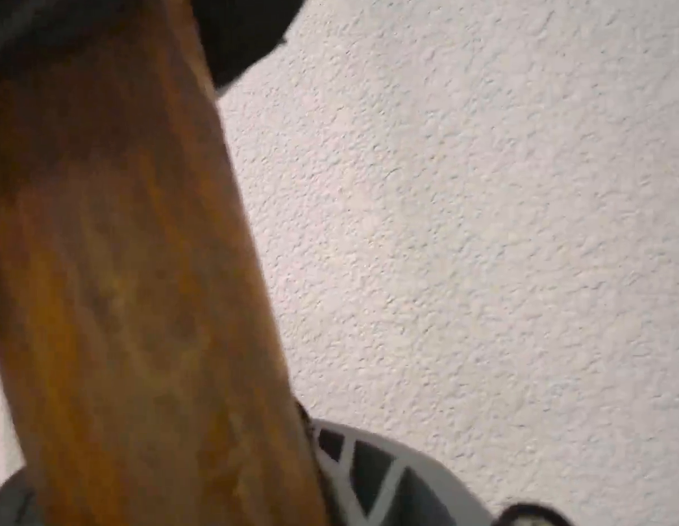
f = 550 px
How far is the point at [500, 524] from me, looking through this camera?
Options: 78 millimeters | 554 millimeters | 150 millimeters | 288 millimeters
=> 78 millimeters
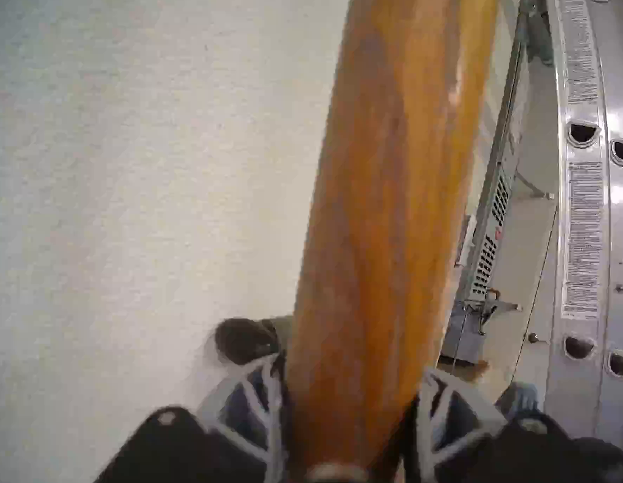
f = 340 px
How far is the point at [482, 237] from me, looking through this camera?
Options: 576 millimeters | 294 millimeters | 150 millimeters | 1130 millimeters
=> 1130 millimeters
